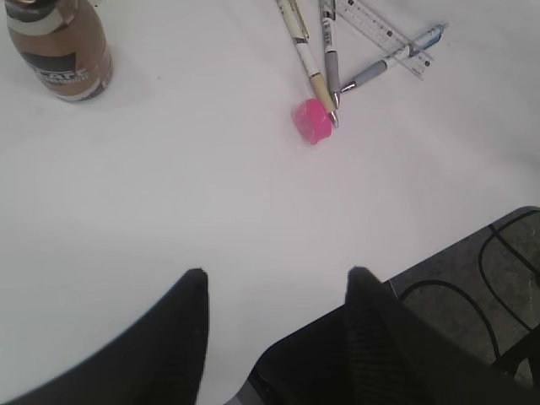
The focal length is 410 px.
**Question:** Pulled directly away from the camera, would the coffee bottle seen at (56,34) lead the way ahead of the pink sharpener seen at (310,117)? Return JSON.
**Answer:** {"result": "no"}

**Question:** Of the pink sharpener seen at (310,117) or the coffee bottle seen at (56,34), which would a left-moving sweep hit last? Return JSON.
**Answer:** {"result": "the coffee bottle"}

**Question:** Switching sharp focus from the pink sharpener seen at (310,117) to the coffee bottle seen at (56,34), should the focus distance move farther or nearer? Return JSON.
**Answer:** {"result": "nearer"}

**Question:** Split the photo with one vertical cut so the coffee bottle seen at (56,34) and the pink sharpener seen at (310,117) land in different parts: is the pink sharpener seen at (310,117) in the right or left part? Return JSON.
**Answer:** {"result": "right"}

